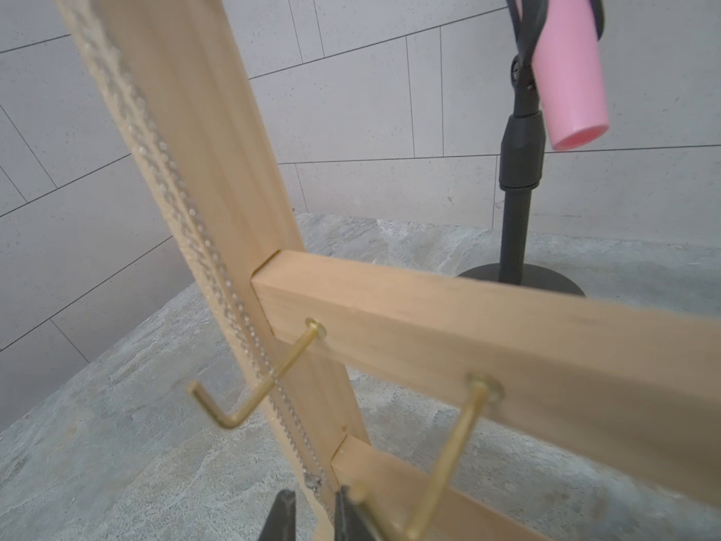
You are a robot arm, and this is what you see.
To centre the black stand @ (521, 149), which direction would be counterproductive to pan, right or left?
left
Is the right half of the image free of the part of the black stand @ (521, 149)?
no
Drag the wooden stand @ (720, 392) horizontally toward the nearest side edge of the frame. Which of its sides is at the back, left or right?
left
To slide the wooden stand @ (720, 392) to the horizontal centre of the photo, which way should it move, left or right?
left
